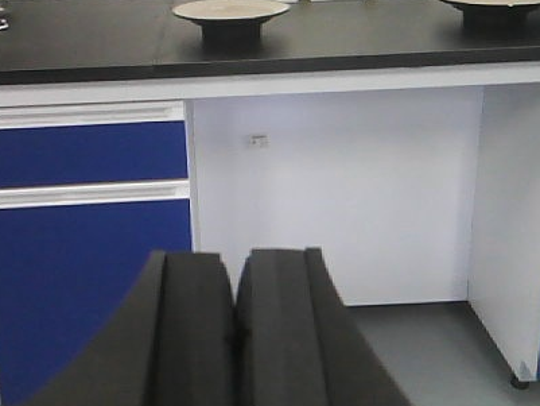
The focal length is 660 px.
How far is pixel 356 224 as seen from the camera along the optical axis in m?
1.637

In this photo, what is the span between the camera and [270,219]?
1610mm

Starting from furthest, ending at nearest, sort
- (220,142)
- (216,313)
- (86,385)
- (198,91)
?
(220,142)
(198,91)
(216,313)
(86,385)

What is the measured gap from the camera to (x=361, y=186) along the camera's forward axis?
159.4cm

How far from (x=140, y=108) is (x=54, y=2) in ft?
2.318

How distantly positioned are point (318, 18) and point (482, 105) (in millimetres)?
442

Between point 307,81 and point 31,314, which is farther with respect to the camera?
point 31,314

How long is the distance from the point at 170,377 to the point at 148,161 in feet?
3.531

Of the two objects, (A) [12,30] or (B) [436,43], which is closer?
(B) [436,43]

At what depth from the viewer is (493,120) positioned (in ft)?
4.821

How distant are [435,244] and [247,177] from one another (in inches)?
19.69

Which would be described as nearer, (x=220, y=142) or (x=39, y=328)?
(x=39, y=328)

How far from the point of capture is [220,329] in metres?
0.095

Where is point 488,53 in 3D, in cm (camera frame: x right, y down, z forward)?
(35.5, -24.4, 108.8)

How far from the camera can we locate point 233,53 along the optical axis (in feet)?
3.608

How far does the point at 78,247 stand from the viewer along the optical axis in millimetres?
1202

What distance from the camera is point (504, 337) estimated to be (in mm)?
1547

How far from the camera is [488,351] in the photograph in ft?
5.309

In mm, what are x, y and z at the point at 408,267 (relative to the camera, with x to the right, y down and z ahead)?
(342, 157, 1703)

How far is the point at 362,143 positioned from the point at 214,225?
1.315 feet

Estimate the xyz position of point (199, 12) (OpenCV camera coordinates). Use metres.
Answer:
(-0.131, -0.357, 1.218)

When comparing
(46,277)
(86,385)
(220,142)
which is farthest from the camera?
(220,142)

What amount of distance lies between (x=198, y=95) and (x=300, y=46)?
7.93 inches
